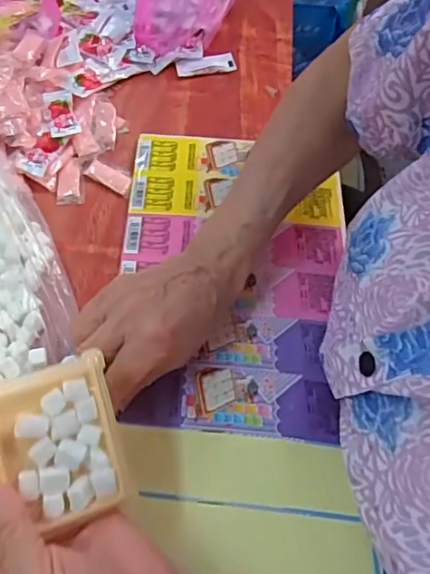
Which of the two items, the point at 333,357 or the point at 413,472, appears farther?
the point at 333,357

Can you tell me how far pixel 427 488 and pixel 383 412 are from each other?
0.041 meters

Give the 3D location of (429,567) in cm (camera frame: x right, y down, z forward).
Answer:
(8.8, 11.4, 27.5)

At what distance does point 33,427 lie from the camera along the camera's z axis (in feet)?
0.963

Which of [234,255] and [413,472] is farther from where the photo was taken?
[234,255]

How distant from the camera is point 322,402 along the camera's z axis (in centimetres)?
40.1

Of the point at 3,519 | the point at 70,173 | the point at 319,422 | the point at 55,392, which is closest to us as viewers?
the point at 3,519

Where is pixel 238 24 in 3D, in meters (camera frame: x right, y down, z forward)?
(0.026, -0.282, 0.555)

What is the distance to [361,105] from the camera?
36.0 centimetres

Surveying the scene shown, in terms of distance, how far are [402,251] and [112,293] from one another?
0.180 m

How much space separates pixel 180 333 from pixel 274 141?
0.158 metres

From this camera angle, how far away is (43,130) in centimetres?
46.9

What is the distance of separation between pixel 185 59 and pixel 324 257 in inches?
9.65

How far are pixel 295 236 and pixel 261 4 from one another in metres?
0.293

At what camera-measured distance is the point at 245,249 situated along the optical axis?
38.3cm

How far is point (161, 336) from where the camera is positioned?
1.118ft

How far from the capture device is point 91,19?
528mm

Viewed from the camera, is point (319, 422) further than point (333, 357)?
Yes

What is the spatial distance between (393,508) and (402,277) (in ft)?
0.366

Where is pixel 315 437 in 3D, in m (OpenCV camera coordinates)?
(0.061, 0.091, 0.390)

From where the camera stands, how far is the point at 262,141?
408 millimetres

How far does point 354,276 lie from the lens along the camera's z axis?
0.358 m

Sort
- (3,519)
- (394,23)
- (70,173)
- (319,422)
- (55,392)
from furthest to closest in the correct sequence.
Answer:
1. (70,173)
2. (319,422)
3. (394,23)
4. (55,392)
5. (3,519)
